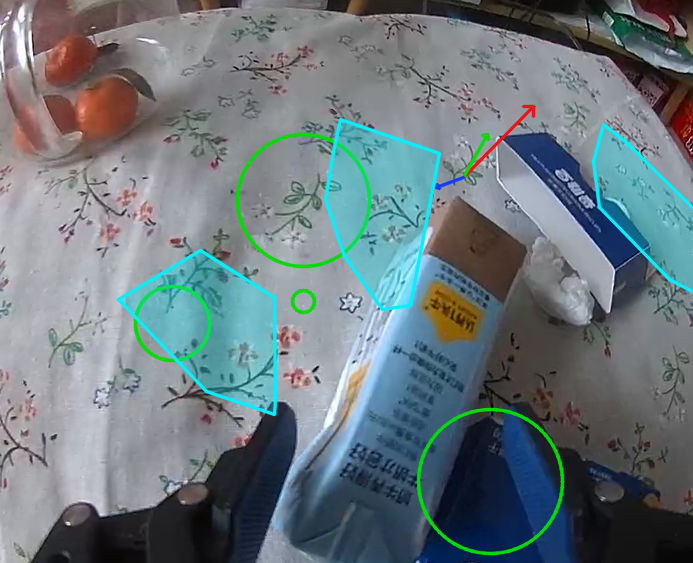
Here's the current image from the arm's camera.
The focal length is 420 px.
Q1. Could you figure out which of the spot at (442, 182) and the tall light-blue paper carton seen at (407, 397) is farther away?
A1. The spot at (442, 182).

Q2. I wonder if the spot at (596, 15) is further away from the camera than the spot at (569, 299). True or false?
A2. True

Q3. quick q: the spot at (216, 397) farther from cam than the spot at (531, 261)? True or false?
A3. False

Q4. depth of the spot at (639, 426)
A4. It's 0.154 meters away.

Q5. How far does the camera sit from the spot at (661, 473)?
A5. It's roughly 0.142 meters from the lens.

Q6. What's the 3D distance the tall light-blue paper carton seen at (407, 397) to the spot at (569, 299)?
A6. Around 0.099 meters, point to point.

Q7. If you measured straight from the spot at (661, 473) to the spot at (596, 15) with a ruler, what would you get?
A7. About 0.918 meters, straight-line.

